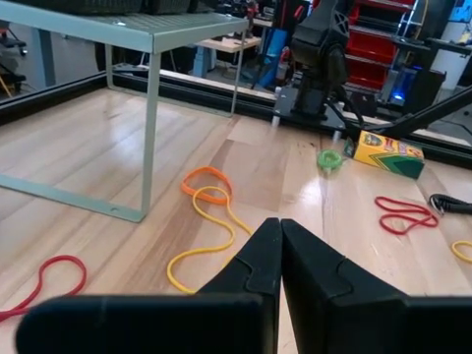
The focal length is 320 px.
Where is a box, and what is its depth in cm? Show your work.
Pixel: (380, 151)
Edges: (347, 140), (423, 165)
Span in pixels = √((423 − 347)² + (165 − 140)²) = 80 px
Actual span ≈ 12.5 cm
Depth = focal length × actual span / span in pixels = 320 × 12.5 / 80 = 50.0 cm
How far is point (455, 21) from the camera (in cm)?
321.9
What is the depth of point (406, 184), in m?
0.438
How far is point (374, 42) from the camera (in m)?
3.404
